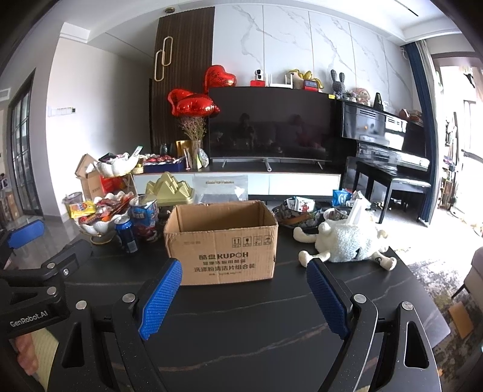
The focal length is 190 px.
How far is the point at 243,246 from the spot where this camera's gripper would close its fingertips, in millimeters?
248

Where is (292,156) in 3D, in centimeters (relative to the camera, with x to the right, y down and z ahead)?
(47.9, -51.2, 176.4)

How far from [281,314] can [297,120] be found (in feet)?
5.595

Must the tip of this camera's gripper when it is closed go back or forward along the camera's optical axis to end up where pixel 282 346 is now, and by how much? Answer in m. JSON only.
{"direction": "forward", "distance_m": 0.137}

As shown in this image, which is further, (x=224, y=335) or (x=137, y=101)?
(x=137, y=101)

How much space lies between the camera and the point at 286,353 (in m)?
0.252

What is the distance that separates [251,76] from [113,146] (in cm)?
236.9

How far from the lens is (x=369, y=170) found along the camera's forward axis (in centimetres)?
163.6

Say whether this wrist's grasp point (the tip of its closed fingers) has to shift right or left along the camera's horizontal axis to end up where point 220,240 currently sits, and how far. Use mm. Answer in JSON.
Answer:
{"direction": "left", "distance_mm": 49}

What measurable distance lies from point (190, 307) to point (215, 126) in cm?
163.6

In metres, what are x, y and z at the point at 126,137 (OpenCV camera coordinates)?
(-2.100, -1.261, 2.645)

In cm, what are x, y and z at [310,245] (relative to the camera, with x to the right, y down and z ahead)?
(20.8, 11.8, 56.2)

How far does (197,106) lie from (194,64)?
2.182ft

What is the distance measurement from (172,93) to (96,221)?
5.038ft

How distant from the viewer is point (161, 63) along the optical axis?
52.91 inches

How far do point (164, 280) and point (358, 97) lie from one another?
7.219 ft

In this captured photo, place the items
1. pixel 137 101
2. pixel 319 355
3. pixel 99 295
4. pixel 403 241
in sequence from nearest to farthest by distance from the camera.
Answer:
pixel 319 355 < pixel 99 295 < pixel 403 241 < pixel 137 101

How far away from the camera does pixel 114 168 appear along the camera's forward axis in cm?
52.8

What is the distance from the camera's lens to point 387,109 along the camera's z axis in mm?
1411

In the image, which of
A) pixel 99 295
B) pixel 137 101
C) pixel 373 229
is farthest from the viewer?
pixel 137 101

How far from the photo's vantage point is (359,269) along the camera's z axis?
0.440m

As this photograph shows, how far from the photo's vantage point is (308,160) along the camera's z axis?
5.829ft

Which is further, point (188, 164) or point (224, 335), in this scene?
point (188, 164)

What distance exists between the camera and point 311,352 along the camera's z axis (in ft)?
0.810

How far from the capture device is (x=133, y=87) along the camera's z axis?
8.180 ft

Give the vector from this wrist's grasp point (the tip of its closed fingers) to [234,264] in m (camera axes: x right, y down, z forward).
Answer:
(-0.024, 0.088, 0.261)
